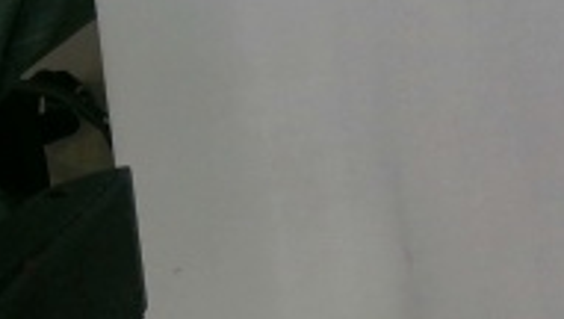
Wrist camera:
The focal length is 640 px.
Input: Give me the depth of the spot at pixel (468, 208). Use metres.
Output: It's about 0.256 metres away.
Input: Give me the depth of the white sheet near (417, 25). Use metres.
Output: It's about 0.266 metres away.
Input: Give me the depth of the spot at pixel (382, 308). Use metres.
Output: It's about 0.256 metres away.
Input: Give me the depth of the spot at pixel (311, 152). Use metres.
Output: It's about 0.266 metres away.
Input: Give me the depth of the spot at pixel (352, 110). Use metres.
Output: It's about 0.266 metres away.
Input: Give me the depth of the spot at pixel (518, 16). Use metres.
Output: It's about 0.261 metres away.
